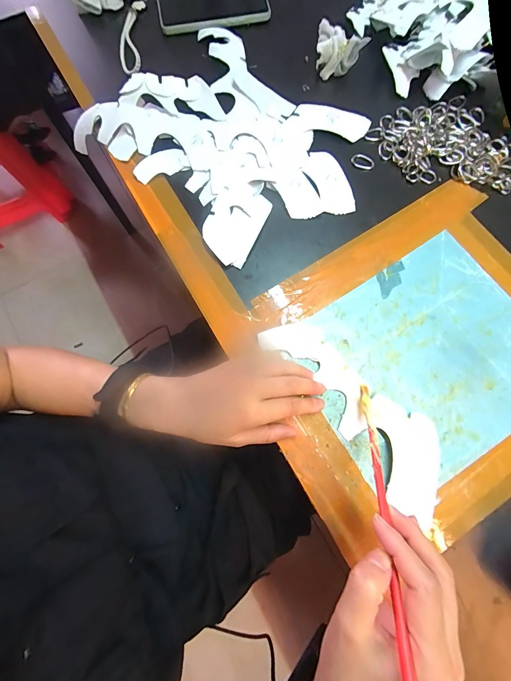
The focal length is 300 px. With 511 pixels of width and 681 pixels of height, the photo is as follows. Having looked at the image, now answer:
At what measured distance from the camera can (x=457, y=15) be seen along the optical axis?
375 mm

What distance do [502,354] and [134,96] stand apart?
532 millimetres

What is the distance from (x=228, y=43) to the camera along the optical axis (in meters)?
0.40

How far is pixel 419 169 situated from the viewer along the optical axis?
1.214 ft

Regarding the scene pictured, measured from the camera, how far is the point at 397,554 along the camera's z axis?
0.644 ft

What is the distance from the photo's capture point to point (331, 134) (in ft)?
1.25

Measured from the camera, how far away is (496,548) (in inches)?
11.14

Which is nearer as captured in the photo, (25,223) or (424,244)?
(424,244)

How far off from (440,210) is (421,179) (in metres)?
0.05

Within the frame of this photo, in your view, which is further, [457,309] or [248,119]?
[248,119]

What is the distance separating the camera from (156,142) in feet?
1.21

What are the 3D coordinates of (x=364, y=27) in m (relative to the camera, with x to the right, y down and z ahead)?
(0.162, -0.467, 0.421)

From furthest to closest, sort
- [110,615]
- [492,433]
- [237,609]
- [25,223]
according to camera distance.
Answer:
[25,223], [237,609], [492,433], [110,615]

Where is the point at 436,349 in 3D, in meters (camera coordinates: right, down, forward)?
(0.194, 0.008, 0.320)

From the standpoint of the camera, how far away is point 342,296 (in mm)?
331

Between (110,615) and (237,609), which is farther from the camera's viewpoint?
(237,609)

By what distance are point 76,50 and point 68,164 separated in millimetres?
542

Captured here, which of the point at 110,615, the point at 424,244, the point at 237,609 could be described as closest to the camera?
the point at 110,615

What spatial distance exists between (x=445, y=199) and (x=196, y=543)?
0.54 metres

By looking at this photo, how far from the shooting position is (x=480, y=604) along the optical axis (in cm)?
26.7

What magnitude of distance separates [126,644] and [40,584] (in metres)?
0.08

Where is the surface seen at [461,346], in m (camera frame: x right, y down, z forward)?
(0.221, 0.005, 0.321)

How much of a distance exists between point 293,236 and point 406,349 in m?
0.18
